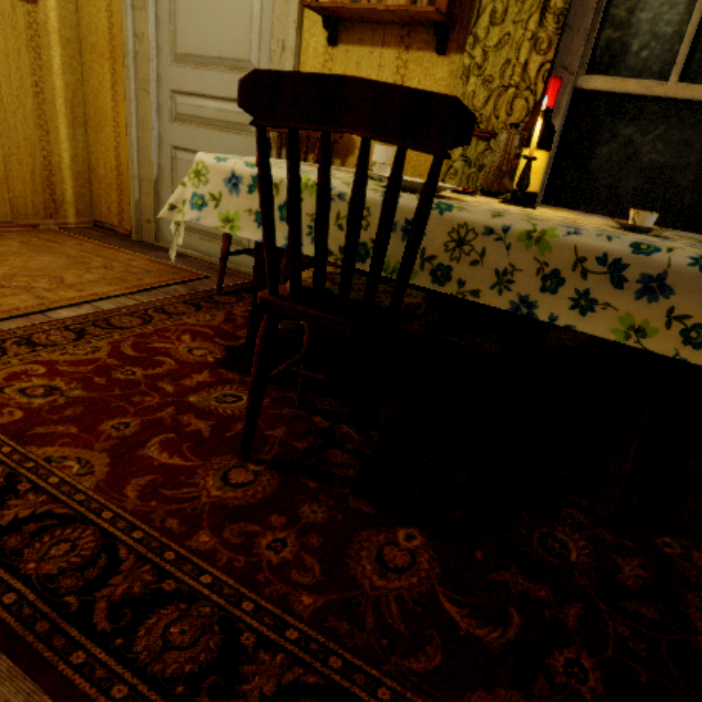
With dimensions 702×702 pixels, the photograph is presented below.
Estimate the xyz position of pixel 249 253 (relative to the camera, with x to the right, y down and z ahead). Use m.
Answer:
(-0.65, -0.61, 3.21)

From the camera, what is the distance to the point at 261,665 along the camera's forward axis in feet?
3.15

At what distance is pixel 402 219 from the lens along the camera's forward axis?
4.99 ft

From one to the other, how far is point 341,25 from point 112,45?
1.99m

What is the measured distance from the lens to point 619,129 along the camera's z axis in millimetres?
2412

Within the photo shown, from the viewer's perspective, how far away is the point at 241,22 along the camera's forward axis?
3.33 meters

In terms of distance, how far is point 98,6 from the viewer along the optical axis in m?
3.84

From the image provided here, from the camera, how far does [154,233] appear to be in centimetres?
417

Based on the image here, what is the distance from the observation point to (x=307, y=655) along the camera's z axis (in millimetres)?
993

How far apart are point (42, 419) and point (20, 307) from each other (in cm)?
113

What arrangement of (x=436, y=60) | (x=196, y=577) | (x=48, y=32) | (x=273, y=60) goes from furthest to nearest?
(x=48, y=32)
(x=273, y=60)
(x=436, y=60)
(x=196, y=577)

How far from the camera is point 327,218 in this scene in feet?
4.12

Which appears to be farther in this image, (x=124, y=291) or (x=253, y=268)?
(x=253, y=268)

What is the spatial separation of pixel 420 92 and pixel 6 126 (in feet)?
12.9

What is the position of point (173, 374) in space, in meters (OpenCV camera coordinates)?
(-0.74, 0.11, 2.08)

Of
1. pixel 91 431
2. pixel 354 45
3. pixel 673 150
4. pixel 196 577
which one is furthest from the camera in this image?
pixel 354 45

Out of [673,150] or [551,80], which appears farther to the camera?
[673,150]

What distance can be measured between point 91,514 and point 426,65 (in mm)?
2688

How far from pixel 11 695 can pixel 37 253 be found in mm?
3207

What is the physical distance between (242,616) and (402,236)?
112 centimetres

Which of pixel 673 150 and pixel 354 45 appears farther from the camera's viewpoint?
pixel 354 45

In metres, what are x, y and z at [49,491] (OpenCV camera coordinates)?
(-0.82, 0.39, 1.35)

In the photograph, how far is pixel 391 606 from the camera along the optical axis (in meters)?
1.13
